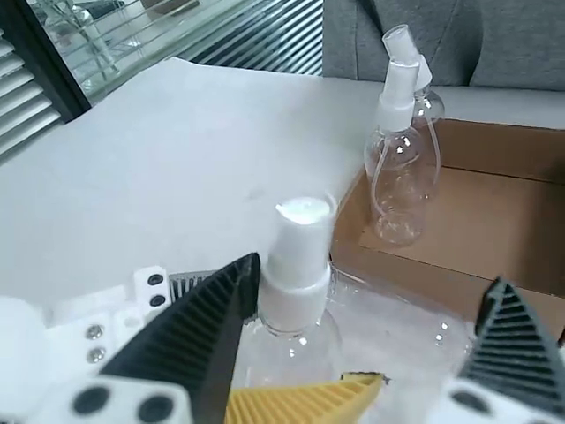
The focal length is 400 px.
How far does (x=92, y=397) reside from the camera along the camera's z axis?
7.0 cm

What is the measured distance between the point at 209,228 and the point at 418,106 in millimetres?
213

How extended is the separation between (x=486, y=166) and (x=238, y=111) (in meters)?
0.31

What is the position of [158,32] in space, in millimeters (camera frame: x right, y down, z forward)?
(-260, -358, 796)

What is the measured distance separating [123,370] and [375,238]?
270 mm

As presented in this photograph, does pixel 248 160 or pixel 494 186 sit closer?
pixel 494 186

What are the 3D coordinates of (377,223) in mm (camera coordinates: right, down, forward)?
(74, 10, 333)

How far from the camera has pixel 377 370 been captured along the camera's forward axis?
0.25 m

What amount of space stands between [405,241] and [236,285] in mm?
234

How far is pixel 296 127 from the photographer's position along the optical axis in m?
0.47

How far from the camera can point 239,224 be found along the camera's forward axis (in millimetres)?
373

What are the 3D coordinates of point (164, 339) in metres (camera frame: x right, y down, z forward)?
(-0.027, 0.028, 0.088)

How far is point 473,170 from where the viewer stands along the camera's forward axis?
0.35 m

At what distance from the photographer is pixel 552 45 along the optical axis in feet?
1.09

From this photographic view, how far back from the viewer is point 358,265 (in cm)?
27.4

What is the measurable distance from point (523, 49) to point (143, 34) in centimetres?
67.5

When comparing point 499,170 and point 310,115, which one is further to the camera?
point 310,115

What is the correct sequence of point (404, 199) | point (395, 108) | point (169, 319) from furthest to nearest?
point (404, 199), point (395, 108), point (169, 319)

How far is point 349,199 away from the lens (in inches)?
12.18

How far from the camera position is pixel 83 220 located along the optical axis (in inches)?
16.96

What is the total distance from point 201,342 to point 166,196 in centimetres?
36.0

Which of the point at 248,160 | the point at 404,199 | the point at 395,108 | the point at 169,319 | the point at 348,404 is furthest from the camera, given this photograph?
the point at 248,160

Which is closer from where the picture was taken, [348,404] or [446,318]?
[348,404]
